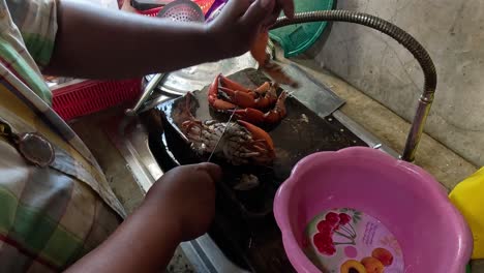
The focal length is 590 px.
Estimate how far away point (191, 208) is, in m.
0.914
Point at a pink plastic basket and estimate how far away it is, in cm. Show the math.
Position in the image: (93, 96)
Edges: (52, 105), (140, 87)
Span in the image = √((140 − 52)² + (105 − 87)²) = 90 px
Real span ≈ 19.7 cm
Depth = focal length × real span ÷ span in the image = 590 × 19.7 ÷ 90 = 129.1 cm
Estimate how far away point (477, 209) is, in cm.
96.0
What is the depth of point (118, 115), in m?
1.314
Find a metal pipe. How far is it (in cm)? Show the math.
Position in the image: (397, 37)
Edges: (333, 10), (430, 105)
Span in the image = √((430 − 333)² + (105 − 10)²) = 136 px
Real span ≈ 23.2 cm
Depth = focal length × real span ÷ span in the image = 590 × 23.2 ÷ 136 = 100.6 cm
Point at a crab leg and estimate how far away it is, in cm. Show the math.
Position in the image: (260, 137)
Edges: (241, 120), (274, 156)
Span in the image = √((274 − 241)² + (156 − 120)²) = 49 px
Real span ≈ 9.1 cm
Depth = focal length × real span ÷ span in the image = 590 × 9.1 ÷ 49 = 109.6 cm
